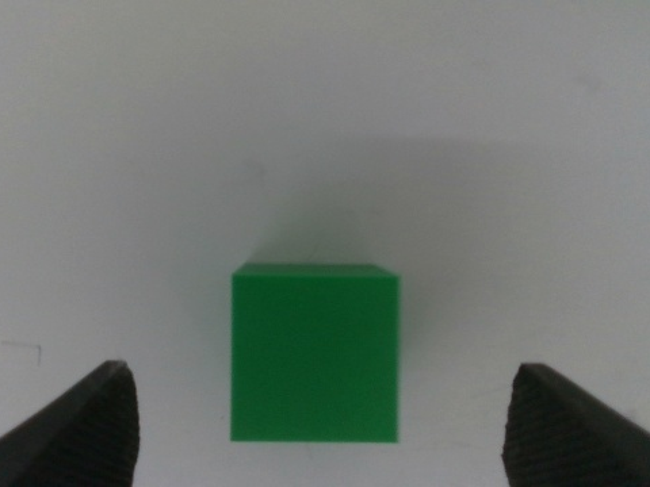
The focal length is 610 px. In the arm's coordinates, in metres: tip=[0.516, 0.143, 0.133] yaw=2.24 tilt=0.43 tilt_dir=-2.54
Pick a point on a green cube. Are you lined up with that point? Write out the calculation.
Green cube: at (314, 311)
Going straight down, the gripper lands at: (302, 371)
Gap right in the picture ≈ 0.004 m
Gap up in the picture ≈ 0.018 m
Picture right, in the arm's axes = (cos(yaw), sin(yaw)) = (cos(2.24), sin(2.24)) = (-0.620, 0.784)
Picture up, in the arm's axes = (-sin(yaw), cos(yaw)) = (-0.784, -0.620)
Move = gap right * picture right + gap up * picture up = 0.004 * (-0.620, 0.784) + 0.018 * (-0.784, -0.620) = (-0.017, -0.008) m
Target = tip + move = (0.516, 0.143) + (-0.017, -0.008) = (0.499, 0.135) m
Distance to move = sqrt((-0.017)^2 + (-0.008)^2) = 0.019 m
Lined up (within 0.02 m)? 0.019 < 0.02, so yes
